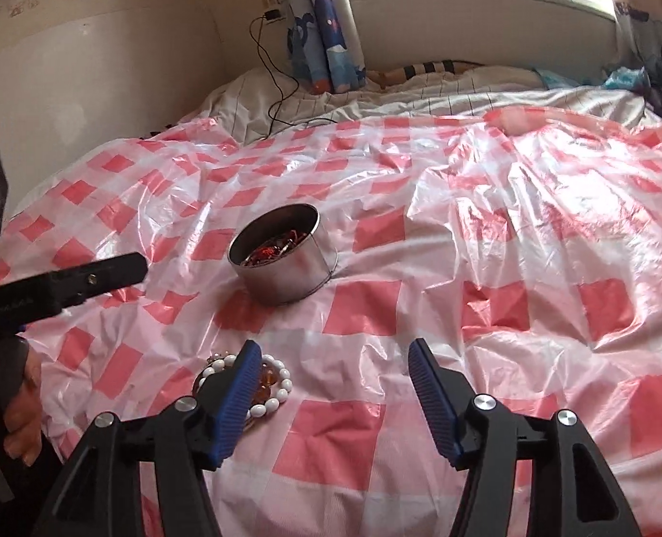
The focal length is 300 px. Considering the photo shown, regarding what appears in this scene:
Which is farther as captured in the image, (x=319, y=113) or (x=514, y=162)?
(x=319, y=113)

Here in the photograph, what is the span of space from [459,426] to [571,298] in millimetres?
190

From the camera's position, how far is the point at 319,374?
185 mm

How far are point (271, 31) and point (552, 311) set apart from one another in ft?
4.16

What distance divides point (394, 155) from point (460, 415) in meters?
0.47

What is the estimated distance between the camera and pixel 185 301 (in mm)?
304

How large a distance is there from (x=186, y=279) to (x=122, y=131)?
696mm

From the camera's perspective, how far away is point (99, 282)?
11.7cm

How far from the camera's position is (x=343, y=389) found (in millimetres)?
169

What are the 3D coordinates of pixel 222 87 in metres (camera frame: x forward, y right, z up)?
(0.826, -0.372, 0.623)

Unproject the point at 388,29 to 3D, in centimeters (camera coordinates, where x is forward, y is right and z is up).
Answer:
(80.5, 20.7, 88.1)

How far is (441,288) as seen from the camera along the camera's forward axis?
8.08 inches

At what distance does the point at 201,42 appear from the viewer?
85.9 centimetres

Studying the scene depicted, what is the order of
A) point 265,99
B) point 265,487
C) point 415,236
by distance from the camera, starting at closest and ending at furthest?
point 265,487, point 415,236, point 265,99

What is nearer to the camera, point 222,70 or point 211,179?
point 211,179

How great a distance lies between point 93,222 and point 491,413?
0.51 meters

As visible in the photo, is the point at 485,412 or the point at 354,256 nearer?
the point at 485,412

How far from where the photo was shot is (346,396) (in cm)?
16.4

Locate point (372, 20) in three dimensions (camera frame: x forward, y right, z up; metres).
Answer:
(0.793, 0.147, 0.914)

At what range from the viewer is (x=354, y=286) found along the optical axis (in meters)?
0.24

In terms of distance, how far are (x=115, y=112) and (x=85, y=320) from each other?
2.345ft

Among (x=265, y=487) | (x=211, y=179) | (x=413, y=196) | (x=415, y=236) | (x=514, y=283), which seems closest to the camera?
(x=265, y=487)

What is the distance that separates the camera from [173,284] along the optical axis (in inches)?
12.85
